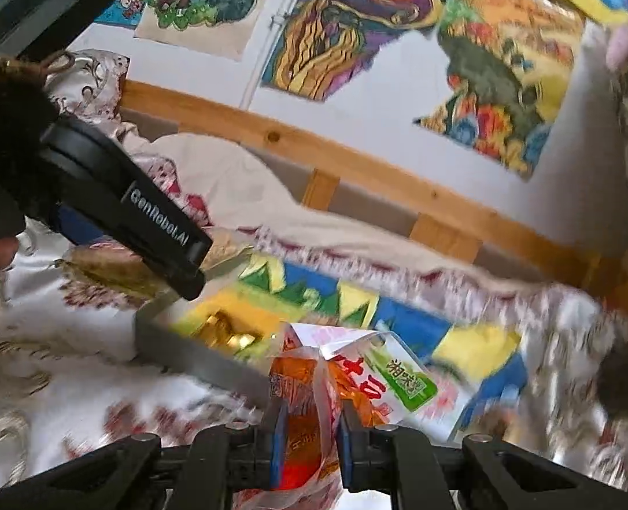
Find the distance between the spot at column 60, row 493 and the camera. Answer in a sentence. The distance from the camera to the spot at column 60, row 493 is 56 millimeters.
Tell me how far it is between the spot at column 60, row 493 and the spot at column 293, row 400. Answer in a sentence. The distance separating the spot at column 60, row 493 and the spot at column 293, row 400 is roughly 92 millimeters.
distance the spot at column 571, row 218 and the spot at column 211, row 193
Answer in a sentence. The real-world distance between the spot at column 571, row 218 and the spot at column 211, row 193 is approximately 640 millimeters.
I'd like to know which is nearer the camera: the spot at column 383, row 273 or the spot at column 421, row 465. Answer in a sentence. Comparing the spot at column 383, row 273 with the spot at column 421, row 465, the nearer to the camera is the spot at column 421, row 465.
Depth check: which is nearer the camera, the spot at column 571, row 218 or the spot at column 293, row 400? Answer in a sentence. Out of the spot at column 571, row 218 and the spot at column 293, row 400, closest to the camera is the spot at column 293, row 400.
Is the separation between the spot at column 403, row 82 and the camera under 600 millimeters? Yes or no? no
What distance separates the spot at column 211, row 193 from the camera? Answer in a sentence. The spot at column 211, row 193 lies at roughly 661 millimeters from the camera.
